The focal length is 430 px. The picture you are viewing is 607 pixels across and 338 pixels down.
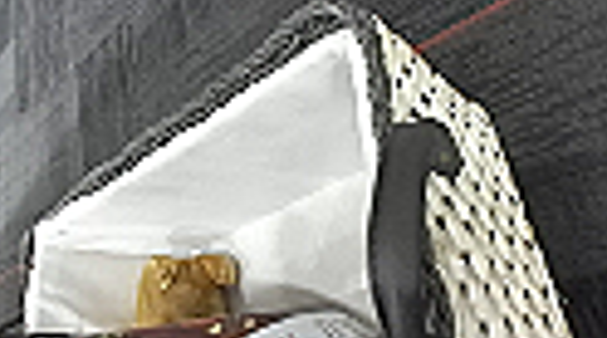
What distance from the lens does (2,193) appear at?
1.208 m

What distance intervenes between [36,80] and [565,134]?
3.911 feet

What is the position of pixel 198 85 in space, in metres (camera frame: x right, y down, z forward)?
(-0.162, -0.130, 0.672)

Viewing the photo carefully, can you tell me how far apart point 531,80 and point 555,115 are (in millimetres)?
37

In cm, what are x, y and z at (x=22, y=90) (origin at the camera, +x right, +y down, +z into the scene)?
(-74.1, -20.9, 117.6)

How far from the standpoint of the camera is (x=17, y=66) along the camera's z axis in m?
1.216

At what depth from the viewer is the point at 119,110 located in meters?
0.827

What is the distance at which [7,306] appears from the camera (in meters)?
1.116

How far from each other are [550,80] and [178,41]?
1.888 feet

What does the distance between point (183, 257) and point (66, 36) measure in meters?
0.771

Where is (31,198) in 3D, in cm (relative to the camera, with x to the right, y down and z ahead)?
(-64.7, 6.9, 107.5)

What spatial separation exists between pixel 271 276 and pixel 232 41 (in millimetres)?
349

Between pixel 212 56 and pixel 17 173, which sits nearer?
pixel 212 56

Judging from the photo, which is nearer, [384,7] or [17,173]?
[384,7]

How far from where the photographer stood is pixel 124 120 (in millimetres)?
814

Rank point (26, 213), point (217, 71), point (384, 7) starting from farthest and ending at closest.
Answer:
point (26, 213) → point (217, 71) → point (384, 7)

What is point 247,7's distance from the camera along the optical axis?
61.3 centimetres

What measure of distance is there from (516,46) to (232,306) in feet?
1.307

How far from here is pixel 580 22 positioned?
33.3cm

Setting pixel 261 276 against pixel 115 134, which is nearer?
pixel 261 276

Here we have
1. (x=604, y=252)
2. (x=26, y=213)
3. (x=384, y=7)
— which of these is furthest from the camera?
(x=26, y=213)

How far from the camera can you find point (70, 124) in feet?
3.157

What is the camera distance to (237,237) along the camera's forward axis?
0.509 m
